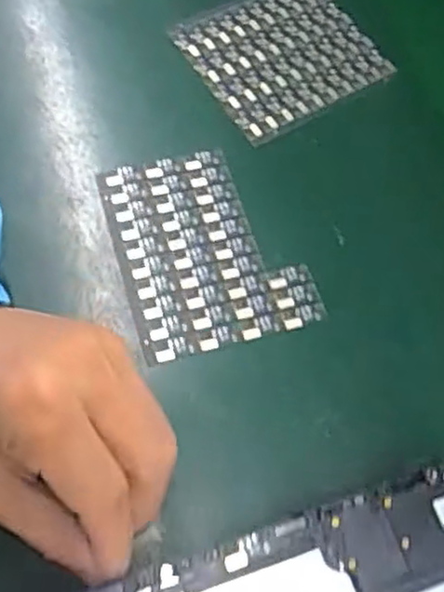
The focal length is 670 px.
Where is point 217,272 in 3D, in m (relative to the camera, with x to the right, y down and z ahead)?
(-0.002, -0.011, 0.310)

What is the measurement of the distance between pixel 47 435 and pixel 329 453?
131 mm

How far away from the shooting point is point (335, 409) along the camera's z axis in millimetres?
296

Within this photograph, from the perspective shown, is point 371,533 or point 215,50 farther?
point 215,50

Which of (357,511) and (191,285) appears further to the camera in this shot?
(191,285)

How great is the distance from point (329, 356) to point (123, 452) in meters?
0.12

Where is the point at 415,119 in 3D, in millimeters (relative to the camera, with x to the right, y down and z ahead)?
(104, -95, 366)

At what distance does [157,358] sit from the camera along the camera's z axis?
29.1cm

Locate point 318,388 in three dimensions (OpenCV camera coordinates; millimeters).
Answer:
(41, 40, 296)

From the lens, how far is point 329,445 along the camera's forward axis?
0.29 metres

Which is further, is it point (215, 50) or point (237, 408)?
point (215, 50)

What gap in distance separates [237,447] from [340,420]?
48 mm

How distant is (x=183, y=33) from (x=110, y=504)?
0.845ft

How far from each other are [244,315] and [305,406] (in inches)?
1.87

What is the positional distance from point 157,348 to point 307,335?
0.220 ft

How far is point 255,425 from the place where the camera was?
11.14 inches

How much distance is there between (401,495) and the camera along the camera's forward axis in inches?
10.07

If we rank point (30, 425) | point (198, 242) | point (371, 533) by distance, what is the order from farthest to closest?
1. point (198, 242)
2. point (371, 533)
3. point (30, 425)

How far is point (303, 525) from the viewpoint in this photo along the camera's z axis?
0.817ft

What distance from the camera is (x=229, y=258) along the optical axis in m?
0.31

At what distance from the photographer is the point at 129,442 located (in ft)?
0.73

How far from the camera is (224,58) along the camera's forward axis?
14.03 inches

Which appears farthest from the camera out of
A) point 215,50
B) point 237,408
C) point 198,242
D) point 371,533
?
point 215,50
